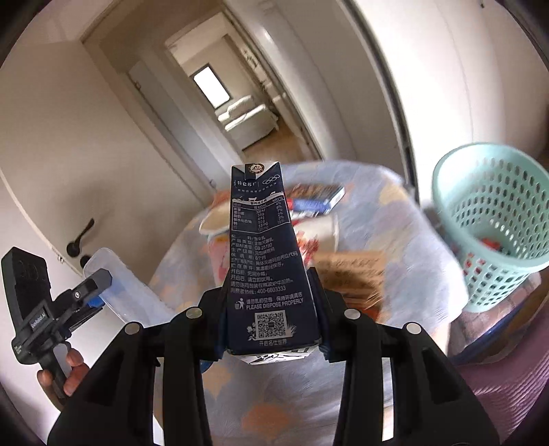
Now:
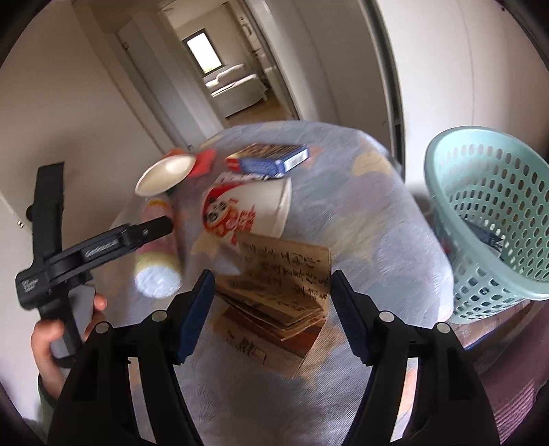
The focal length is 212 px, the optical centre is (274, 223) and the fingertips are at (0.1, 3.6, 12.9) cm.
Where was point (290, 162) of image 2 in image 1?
[334, 200]
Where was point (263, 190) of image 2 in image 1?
[319, 224]
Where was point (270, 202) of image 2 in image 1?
[326, 232]
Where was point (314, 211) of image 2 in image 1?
[357, 235]
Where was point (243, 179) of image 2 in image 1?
[301, 216]
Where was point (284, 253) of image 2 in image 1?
[353, 260]
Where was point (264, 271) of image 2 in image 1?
[337, 278]
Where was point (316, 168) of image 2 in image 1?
[353, 202]
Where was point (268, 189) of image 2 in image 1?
[322, 222]
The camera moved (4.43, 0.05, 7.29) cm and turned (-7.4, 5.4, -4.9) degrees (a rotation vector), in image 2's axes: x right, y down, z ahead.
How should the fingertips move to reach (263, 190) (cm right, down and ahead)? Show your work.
Match in image 1: (319, 224)
Lens distortion: small
Without the rotation = (319, 224) rotated by (7.4, -5.4, 4.9) degrees = (300, 200)
Disparity in x = 300 − 263 = 37 px
Pixels from centre = 300 − 274 = 26 px
Depth = (focal length × move right − pixels from centre × move ahead) ÷ disparity = (212 × 4.43 − 26 × 7.29) ÷ 37 = (939.16 − 189.54) ÷ 37 = 749.62 ÷ 37 = 20.3 cm
Right of the camera = (x − centre x) × depth ÷ focal length = (263 − 274) × 20.3 ÷ 212 = -1.1 cm
Down from the camera = (y − centre y) × depth ÷ focal length = (190 − 223) × 20.3 ÷ 212 = -3.2 cm
From the fingertips = (right, down, depth) − fingertips = (-1.1, -3.2, 20.3) − (0.1, 3.6, 12.9) = (-1.2, -6.8, 7.4) cm
Would closing now pinch that exact spot? no
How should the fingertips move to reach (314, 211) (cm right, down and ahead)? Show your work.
Match in image 1: (357, 235)
Lens distortion: too large to triangulate
Depth ≈ 19.1 cm
Right of the camera = (x − centre x) × depth ÷ focal length = (314 − 274) × 19.1 ÷ 212 = 3.6 cm
Down from the camera = (y − centre y) × depth ÷ focal length = (211 − 223) × 19.1 ÷ 212 = -1.1 cm
From the fingertips = (right, down, depth) − fingertips = (3.6, -1.1, 19.1) − (0.1, 3.6, 12.9) = (3.5, -4.7, 6.2) cm
Would closing now pinch that exact spot? no
